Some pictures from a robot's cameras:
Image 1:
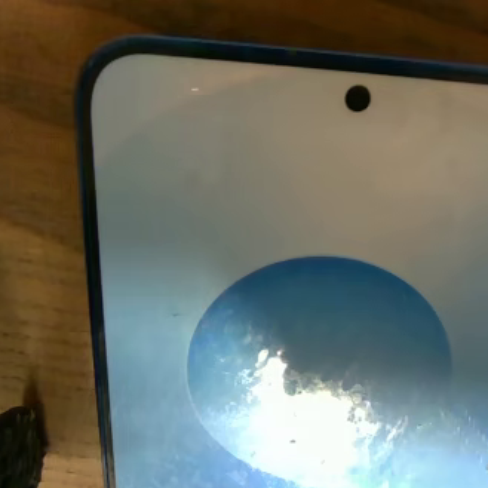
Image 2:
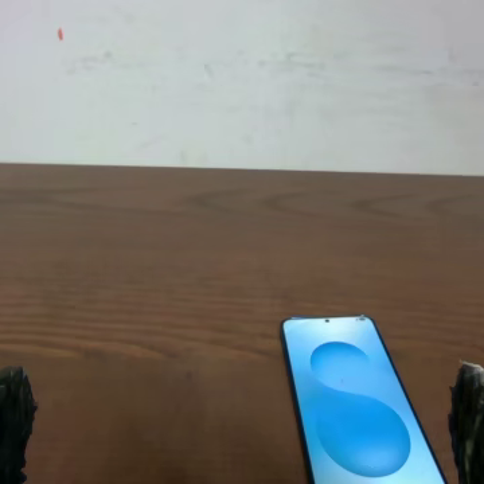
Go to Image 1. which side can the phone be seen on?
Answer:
Right.
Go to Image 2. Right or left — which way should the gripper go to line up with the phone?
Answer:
Right.
